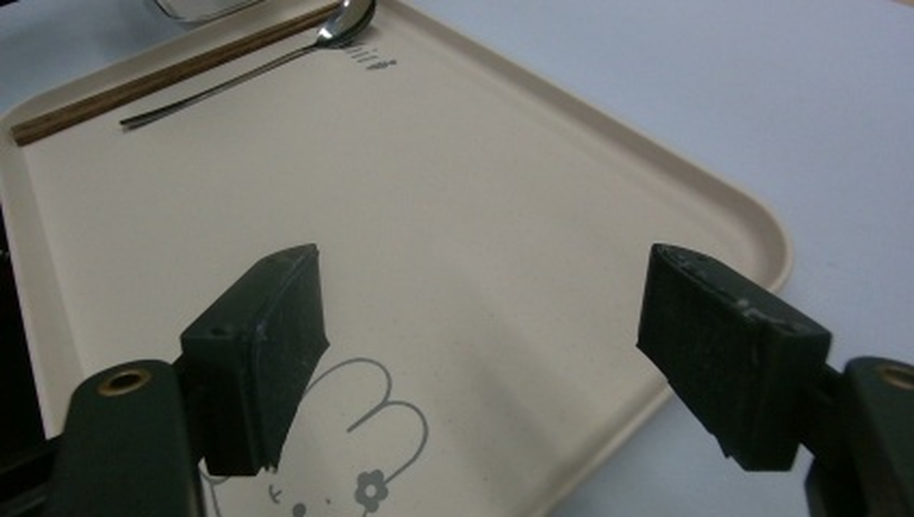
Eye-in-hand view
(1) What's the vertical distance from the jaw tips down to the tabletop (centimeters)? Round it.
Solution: I'd estimate 7 cm.
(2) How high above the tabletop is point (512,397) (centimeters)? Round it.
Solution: It's 0 cm up.
